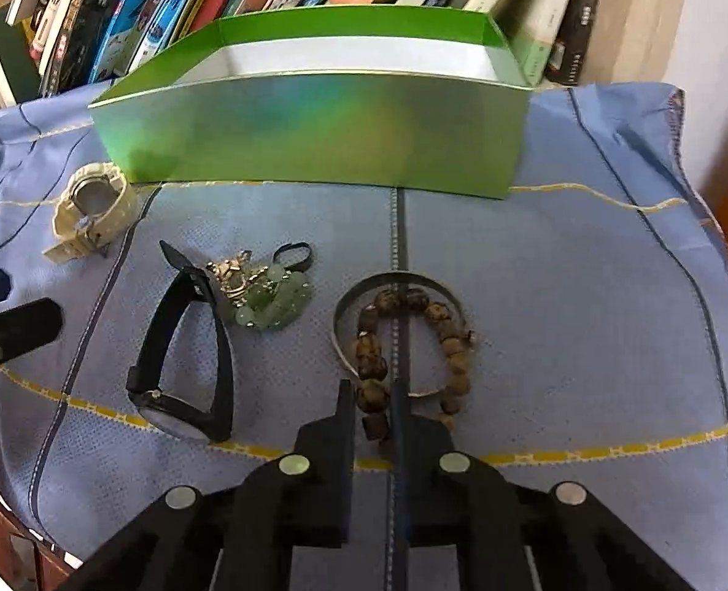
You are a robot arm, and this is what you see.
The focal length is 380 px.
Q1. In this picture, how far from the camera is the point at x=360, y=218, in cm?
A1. About 19.9 centimetres.

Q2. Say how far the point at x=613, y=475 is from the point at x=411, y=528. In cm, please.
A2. About 9.8 centimetres.

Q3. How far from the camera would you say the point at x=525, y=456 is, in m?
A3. About 0.119 metres.

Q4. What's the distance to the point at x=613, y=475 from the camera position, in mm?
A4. About 108 millimetres.

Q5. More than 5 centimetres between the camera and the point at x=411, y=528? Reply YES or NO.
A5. YES.

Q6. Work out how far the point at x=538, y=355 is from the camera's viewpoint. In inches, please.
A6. About 5.7 inches.

